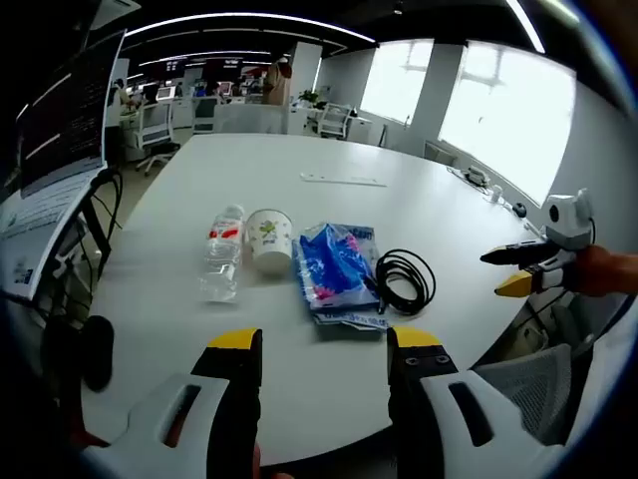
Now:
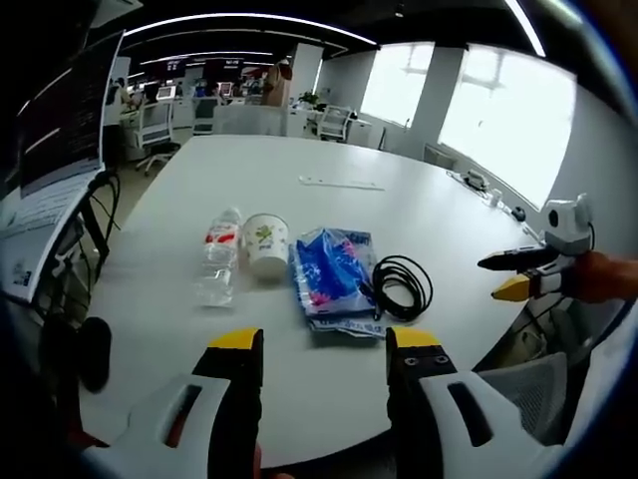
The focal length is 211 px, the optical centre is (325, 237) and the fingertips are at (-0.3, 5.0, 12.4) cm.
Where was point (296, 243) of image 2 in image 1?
[299, 239]
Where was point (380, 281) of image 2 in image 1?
[383, 275]
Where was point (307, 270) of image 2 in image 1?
[311, 265]
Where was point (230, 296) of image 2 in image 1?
[234, 292]
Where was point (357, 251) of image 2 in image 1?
[360, 246]
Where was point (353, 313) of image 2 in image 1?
[357, 307]
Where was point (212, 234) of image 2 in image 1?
[216, 229]
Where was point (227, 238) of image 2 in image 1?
[231, 233]
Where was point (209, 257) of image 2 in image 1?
[213, 253]
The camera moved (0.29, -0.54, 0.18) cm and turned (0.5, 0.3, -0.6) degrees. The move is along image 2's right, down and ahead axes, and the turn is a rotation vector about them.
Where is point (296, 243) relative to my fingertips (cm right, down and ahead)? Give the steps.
In image 1: (299, 239)
Lens distortion: small
With the camera's turn undone = (299, 239) rotated by (-0.5, -0.3, 0.6) degrees = (298, 241)
Disparity in x = 298 − 296 = 2 px, too small to triangulate
Estimated depth ≈ 32.8 cm
Right of the camera = (x − centre x) × depth ÷ focal length = (296 − 325) × 32.8 ÷ 211 = -4.5 cm
Down from the camera = (y − centre y) × depth ÷ focal length = (243 − 237) × 32.8 ÷ 211 = 0.9 cm
Offset = (right, down, depth) − fingertips = (-4.5, 0.9, 32.8) − (-0.3, 5.0, 12.4) = (-4.2, -4.1, 20.4) cm
If I closed now, would that point be between the fingertips? no
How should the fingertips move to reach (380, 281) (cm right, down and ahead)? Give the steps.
In image 1: (383, 275)
Lens distortion: small
With the camera's turn undone = (383, 275) rotated by (-0.5, -0.3, 0.6) degrees = (381, 277)
Disparity in y = 277 − 281 = -4 px, too small to triangulate
Estimated depth ≈ 30.6 cm
Right of the camera ≈ 8.3 cm
Down from the camera ≈ 6.7 cm
Offset = (right, down, depth) − fingertips = (8.3, 6.7, 30.6) − (-0.3, 5.0, 12.4) = (8.6, 1.7, 18.2) cm
If I closed now, would that point be between the fingertips? no
